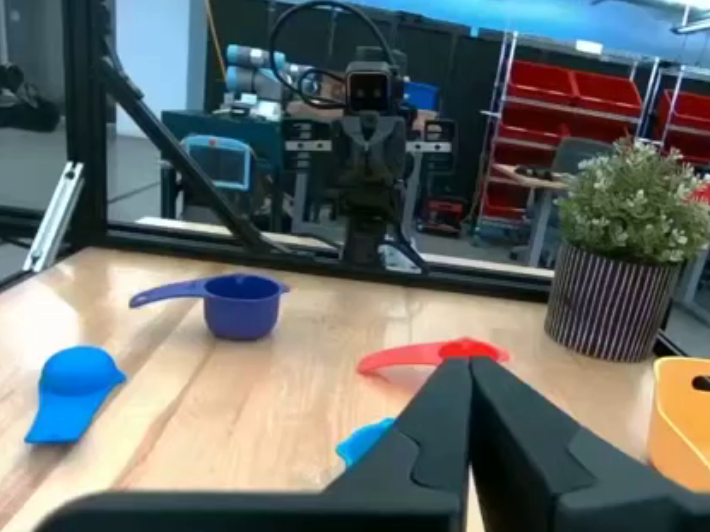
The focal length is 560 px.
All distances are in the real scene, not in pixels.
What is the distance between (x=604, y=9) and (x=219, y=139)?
3597 millimetres

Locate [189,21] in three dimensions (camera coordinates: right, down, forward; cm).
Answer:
(-137.0, -204.5, 483.2)

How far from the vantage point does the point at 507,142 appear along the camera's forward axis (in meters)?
4.324

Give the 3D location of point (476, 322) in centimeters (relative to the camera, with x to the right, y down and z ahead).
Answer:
(14.9, 6.9, 66.0)

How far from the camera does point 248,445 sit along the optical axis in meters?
0.389

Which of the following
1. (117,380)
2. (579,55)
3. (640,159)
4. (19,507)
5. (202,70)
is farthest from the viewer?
(202,70)

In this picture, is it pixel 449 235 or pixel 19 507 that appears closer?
pixel 19 507

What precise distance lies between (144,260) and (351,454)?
485 millimetres

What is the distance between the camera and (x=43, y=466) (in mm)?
352

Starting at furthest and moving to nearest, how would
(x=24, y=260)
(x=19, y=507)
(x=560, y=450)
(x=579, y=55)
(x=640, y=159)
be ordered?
(x=579, y=55) → (x=24, y=260) → (x=640, y=159) → (x=19, y=507) → (x=560, y=450)

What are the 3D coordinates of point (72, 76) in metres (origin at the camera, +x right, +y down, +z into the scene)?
(-0.332, -0.225, 0.695)

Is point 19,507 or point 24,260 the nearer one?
point 19,507

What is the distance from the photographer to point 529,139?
4.264 metres

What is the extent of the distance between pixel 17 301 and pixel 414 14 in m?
4.643

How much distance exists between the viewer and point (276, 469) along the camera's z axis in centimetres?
36.8

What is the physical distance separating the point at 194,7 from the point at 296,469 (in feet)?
16.938

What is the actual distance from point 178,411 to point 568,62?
477.7 cm

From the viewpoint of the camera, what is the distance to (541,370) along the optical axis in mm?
553

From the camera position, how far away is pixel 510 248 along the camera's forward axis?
422.5 centimetres

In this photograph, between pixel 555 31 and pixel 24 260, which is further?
pixel 555 31

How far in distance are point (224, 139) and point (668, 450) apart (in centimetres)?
259.8

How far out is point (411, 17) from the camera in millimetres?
4541

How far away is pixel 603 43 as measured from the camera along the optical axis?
177.34 inches
